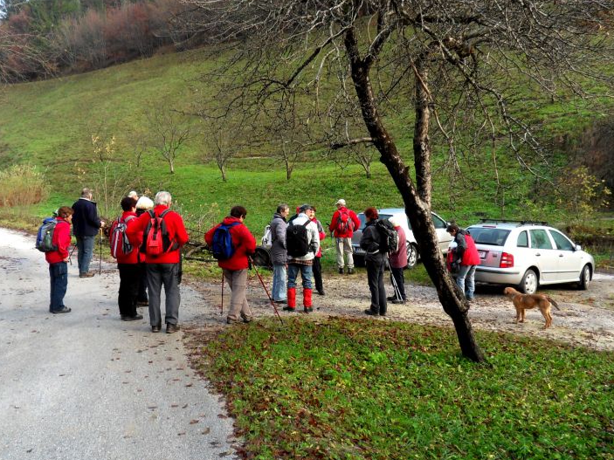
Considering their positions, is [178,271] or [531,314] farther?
[531,314]

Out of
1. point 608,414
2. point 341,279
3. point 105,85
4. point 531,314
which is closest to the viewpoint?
point 608,414

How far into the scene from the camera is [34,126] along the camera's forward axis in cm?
6261

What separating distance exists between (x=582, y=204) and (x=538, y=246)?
8.65m

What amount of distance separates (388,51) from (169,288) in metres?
4.48

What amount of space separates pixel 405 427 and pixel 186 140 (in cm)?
4705

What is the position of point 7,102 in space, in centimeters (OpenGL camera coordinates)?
(-868, 369, -1614)

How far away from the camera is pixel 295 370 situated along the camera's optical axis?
630 cm

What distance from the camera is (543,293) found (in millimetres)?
13105

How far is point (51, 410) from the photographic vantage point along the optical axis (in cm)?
514

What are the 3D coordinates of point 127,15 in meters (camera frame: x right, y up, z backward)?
(-7.65, 9.17, -23.63)

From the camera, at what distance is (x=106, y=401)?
17.6 feet

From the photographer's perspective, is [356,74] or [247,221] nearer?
[356,74]

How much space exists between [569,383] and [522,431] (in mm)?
1624

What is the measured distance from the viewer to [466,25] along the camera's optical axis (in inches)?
278

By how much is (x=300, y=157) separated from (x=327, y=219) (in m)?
17.5

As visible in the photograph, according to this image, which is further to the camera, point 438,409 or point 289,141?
point 289,141

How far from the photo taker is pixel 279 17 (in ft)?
20.8

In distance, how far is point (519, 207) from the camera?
24343 millimetres

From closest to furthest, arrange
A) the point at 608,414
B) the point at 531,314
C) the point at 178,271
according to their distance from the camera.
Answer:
the point at 608,414
the point at 178,271
the point at 531,314

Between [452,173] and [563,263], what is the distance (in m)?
7.17

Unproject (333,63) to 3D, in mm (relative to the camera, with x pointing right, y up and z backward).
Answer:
(293, 1869, -6247)

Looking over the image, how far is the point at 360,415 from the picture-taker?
5.22m
